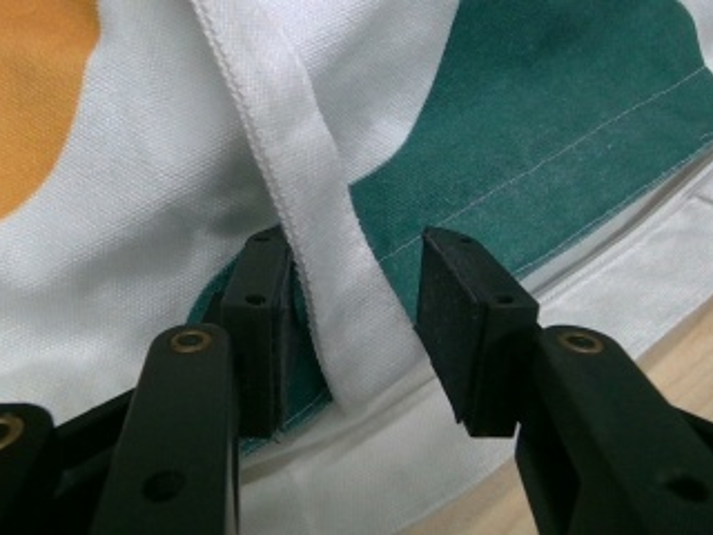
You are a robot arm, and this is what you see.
Question: What's the distance to the surface at x=114, y=255 from the camera position?
Options: 363 millimetres | 153 millimetres | 236 millimetres | 99 millimetres
Answer: 99 millimetres

Question: Which is at a greater distance from the camera, the surface at x=163, y=281 or the surface at x=640, y=224?
Options: the surface at x=163, y=281 | the surface at x=640, y=224
Answer: the surface at x=640, y=224

Question: please estimate depth for the surface at x=435, y=63
Options: 127 millimetres | 226 millimetres | 402 millimetres | 715 millimetres
Answer: 127 millimetres

Question: Quick one: depth of the surface at x=206, y=88?
Options: 103 millimetres | 195 millimetres
Answer: 103 millimetres

Question: distance camera the surface at x=110, y=326
Options: 289 millimetres | 141 millimetres | 202 millimetres | 98 millimetres
Answer: 98 millimetres

